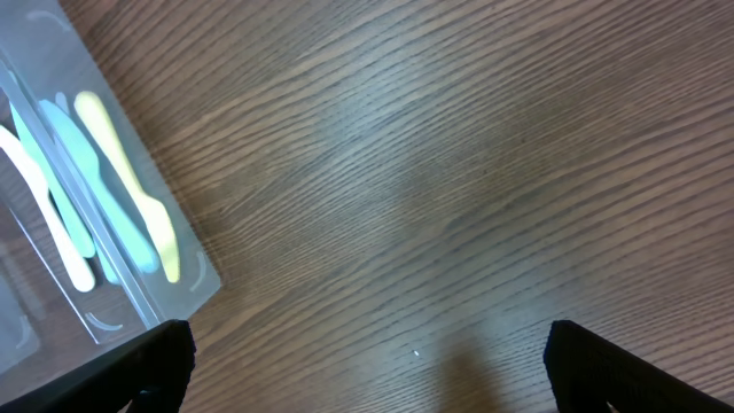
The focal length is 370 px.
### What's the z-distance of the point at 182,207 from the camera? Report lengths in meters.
Roughly 0.325 m

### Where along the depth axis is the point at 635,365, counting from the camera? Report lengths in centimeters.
Roughly 6.7 cm

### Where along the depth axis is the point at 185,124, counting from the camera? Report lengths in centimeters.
Roughly 31.0 cm

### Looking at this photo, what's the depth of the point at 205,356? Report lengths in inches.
Roughly 13.8 in

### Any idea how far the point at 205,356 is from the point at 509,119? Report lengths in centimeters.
Roughly 33.7 cm

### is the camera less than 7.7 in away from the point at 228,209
No

